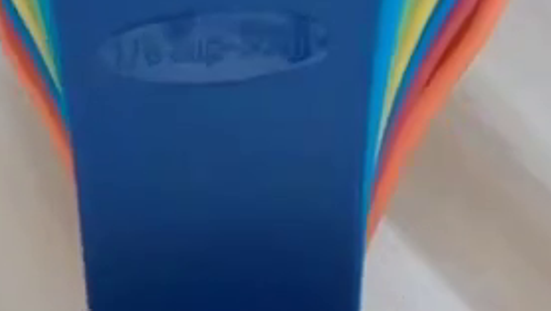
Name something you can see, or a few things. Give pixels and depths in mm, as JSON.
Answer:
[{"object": "dark blue handle", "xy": [203, 264], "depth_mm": 70}]

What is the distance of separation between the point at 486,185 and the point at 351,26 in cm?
12.0

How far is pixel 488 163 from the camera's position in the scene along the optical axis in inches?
6.94

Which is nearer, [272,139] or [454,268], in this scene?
[272,139]

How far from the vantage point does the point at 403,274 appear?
0.169m

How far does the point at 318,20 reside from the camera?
6.6cm

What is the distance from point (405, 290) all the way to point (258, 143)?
4.42 inches

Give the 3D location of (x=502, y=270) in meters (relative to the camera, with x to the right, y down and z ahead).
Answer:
(0.056, 0.030, 0.174)

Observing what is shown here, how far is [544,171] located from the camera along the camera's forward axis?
17.9cm

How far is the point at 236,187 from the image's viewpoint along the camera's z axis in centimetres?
6.9

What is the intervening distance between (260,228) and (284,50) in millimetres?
19

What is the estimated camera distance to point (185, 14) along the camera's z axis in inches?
2.53

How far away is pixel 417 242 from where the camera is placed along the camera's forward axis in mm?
171

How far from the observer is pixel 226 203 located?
2.72 inches

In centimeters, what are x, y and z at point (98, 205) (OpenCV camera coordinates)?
(-2.0, 0.5, 6.8)

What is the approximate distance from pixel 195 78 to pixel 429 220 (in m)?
0.118
